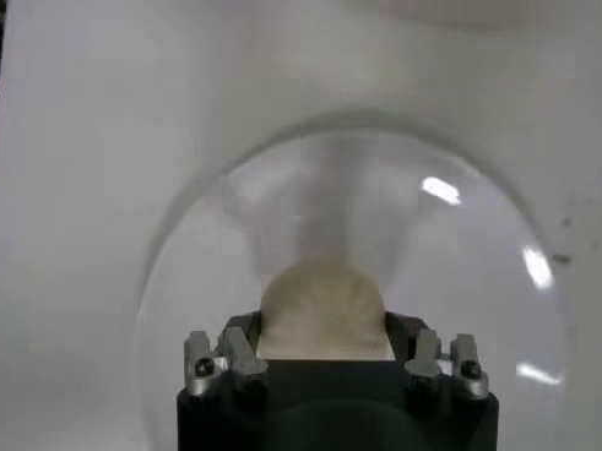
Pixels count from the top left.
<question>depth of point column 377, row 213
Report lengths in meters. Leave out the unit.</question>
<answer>0.310</answer>
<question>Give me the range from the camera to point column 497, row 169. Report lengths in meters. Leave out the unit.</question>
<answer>0.325</answer>
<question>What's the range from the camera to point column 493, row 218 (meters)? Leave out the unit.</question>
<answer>0.314</answer>
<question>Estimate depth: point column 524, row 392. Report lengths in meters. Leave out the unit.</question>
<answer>0.325</answer>
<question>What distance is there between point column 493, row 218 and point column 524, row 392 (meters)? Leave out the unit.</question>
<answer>0.147</answer>
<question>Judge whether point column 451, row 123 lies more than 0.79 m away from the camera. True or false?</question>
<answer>false</answer>
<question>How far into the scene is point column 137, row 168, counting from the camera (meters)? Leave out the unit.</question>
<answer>0.299</answer>
